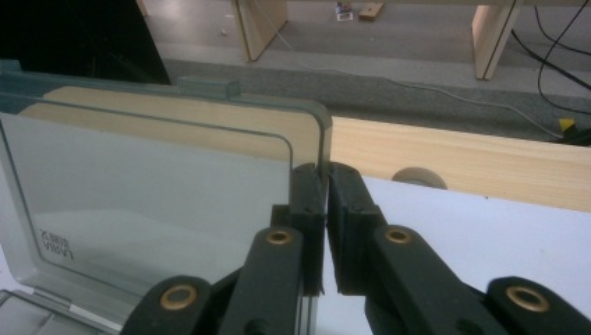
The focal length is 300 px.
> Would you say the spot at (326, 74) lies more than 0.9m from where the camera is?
yes
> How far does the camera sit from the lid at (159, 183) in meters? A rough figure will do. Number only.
0.2
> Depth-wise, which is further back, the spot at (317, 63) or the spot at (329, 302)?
spot at (317, 63)
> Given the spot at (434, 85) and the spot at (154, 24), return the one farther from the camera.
spot at (154, 24)
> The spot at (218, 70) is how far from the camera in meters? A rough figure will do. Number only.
1.7
